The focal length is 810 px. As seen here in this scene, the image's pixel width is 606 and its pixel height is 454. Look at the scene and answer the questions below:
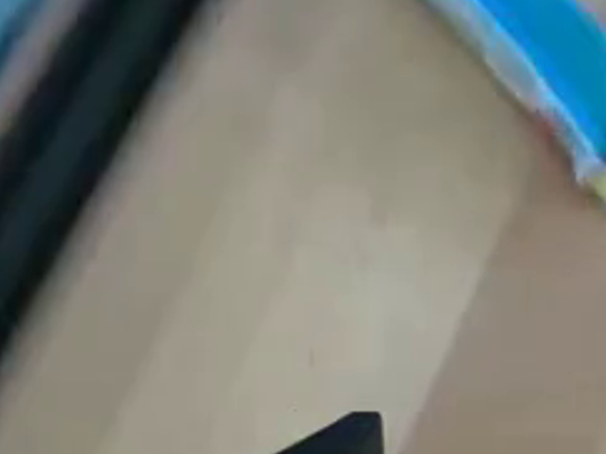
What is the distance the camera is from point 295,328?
0.216m

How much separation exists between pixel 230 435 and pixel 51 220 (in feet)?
0.229

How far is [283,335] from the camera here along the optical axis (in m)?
0.216

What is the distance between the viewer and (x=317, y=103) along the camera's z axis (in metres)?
0.234

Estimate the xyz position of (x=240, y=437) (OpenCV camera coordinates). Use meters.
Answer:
(-0.015, 0.053, 0.210)

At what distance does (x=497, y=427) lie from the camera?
20.1 cm

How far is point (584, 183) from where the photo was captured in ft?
0.689

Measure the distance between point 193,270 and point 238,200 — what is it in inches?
0.87

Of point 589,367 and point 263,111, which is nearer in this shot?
point 589,367

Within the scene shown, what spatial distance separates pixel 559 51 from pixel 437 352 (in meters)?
0.085

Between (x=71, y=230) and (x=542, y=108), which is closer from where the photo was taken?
(x=542, y=108)

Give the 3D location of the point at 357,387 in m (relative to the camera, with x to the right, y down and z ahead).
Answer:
(0.014, 0.042, 0.210)

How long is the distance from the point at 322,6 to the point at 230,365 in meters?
0.105

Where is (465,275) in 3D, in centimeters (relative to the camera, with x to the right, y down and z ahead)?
(4.3, 1.3, 21.4)

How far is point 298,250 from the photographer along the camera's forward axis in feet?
0.730

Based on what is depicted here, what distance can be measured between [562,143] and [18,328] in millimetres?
151

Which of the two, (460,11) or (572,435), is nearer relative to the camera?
(572,435)

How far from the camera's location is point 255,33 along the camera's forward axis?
242mm

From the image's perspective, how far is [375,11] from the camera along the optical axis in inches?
9.45

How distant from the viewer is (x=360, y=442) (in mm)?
97
